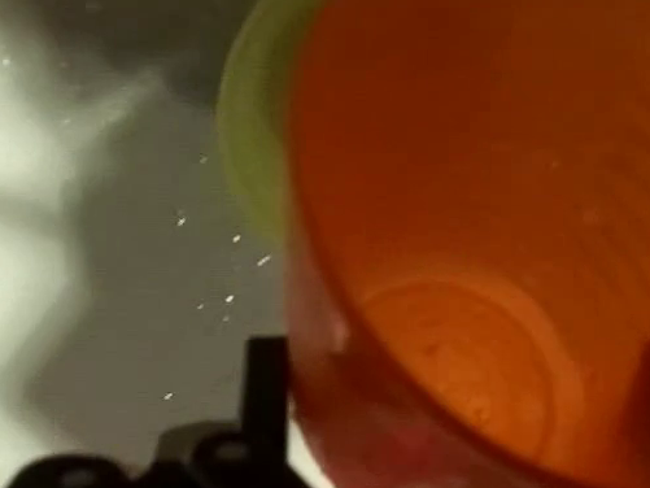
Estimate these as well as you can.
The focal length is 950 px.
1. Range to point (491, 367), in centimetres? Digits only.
17.8
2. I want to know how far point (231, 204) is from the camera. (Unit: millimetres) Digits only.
300
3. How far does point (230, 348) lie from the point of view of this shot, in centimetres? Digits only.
31.1
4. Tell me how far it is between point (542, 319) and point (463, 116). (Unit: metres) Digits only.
0.047
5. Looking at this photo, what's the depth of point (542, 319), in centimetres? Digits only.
17.2
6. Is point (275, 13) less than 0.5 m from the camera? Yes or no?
yes
